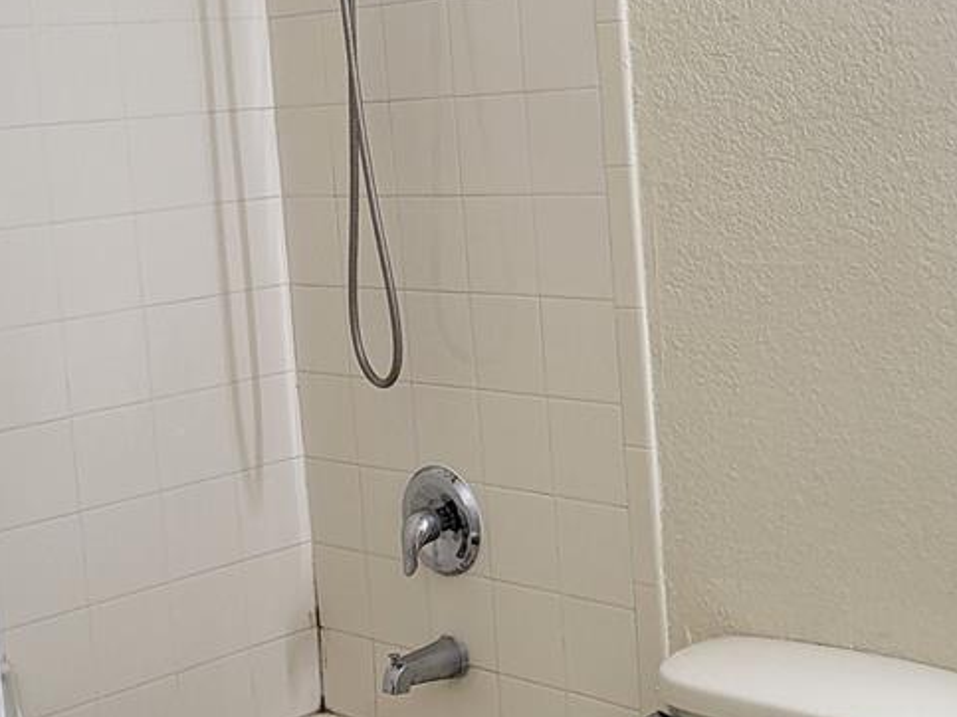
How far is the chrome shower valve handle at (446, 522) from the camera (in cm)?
283.5
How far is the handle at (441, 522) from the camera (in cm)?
283.5
